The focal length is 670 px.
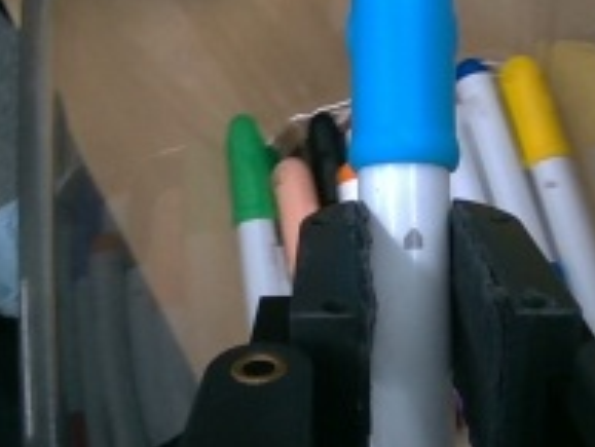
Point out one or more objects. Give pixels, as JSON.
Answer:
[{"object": "blue-capped marker", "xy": [402, 149]}]

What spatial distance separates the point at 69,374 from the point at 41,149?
5.7cm

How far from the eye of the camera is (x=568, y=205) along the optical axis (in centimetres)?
23.3

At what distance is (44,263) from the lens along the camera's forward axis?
164 mm

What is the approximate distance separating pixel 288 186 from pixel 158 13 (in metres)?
0.077

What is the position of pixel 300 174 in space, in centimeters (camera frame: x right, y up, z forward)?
(0.2, 1.9, 25.9)

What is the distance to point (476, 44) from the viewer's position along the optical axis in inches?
11.05

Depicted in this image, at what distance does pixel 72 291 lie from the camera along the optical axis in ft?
0.563

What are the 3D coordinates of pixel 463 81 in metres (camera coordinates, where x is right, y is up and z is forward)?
(0.065, 0.055, 0.256)

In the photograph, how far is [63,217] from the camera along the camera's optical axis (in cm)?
17.6

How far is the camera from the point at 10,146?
1.176m

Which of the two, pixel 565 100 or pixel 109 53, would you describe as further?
pixel 565 100

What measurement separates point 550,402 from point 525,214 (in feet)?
0.590

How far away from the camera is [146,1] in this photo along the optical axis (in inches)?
8.86

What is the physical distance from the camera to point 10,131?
3.888ft

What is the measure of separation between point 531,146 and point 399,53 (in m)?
0.168
